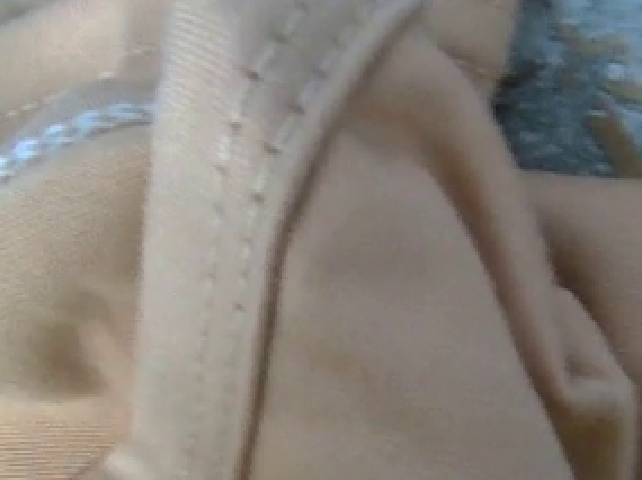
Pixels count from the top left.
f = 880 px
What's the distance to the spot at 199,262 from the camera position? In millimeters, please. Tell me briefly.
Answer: 72 mm from the camera.
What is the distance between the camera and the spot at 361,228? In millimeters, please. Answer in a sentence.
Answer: I'd estimate 69 mm.
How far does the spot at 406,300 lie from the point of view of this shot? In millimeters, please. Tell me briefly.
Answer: Somewhere near 68 mm.
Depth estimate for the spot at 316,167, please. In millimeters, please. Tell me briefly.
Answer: Around 69 mm.
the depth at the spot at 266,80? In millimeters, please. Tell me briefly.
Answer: 69 mm, roughly.
